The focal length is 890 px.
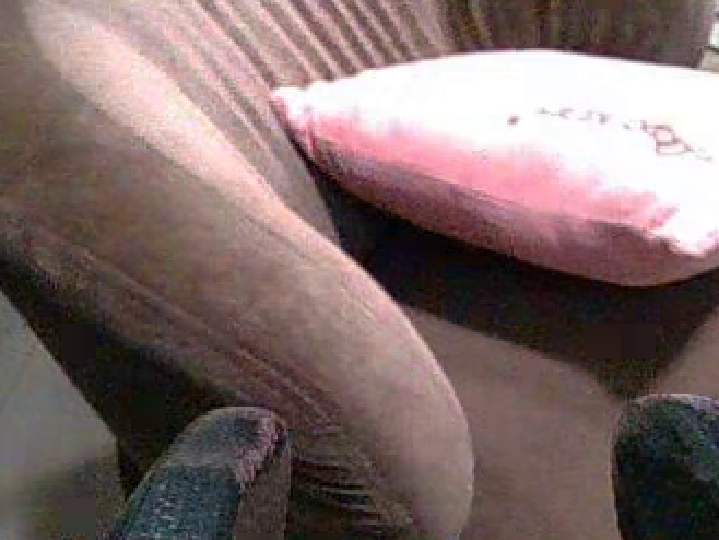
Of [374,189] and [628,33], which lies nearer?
[374,189]

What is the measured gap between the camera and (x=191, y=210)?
1.523ft

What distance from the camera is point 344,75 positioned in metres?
0.83

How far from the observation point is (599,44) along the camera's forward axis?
0.95 m

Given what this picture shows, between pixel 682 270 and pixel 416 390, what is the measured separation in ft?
0.59

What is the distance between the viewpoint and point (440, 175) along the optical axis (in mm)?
650

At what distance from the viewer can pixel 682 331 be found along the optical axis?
623 mm

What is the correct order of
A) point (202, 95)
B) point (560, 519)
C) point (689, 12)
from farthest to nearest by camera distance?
point (689, 12)
point (202, 95)
point (560, 519)

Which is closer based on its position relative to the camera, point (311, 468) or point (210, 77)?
point (311, 468)

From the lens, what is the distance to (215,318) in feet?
1.43

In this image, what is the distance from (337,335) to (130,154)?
0.15 m

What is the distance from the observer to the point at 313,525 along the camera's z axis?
0.49 m

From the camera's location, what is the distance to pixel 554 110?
620 millimetres

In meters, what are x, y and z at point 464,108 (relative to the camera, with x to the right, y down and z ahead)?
(0.075, -0.115, 0.660)

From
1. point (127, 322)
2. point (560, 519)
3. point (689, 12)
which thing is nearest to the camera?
point (127, 322)

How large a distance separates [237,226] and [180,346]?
7.0 cm

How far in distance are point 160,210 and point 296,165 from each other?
28.1 cm

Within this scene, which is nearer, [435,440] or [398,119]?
[435,440]

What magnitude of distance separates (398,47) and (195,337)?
1.705ft

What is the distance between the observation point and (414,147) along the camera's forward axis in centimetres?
66.7

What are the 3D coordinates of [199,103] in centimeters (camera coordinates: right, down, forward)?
(-11.6, -11.8, 66.4)

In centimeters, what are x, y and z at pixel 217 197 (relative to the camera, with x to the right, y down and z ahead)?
(-7.5, -3.7, 47.7)
